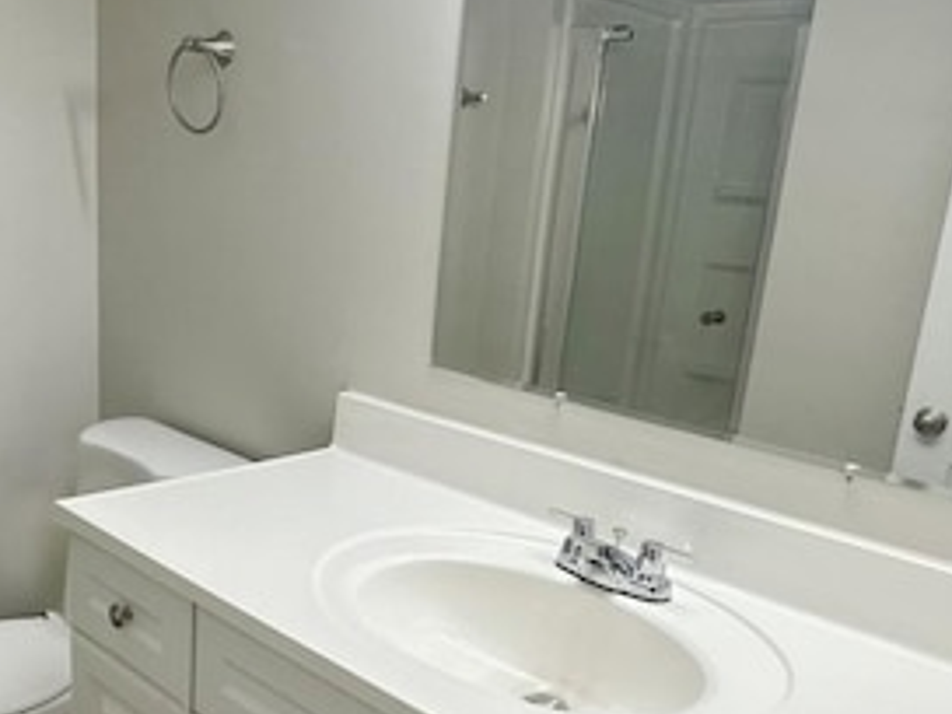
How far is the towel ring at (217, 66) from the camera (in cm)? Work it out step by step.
Opposite edges: (219, 29), (195, 136)
Actual size ≈ 21.4 cm
Size in the image = √((219 − 195)² + (136 − 29)²) = 110 px
Focal length ≈ 990 px
Distance = focal length × actual size ÷ size in the image = 990 × 21.4 ÷ 110 = 192.6 cm
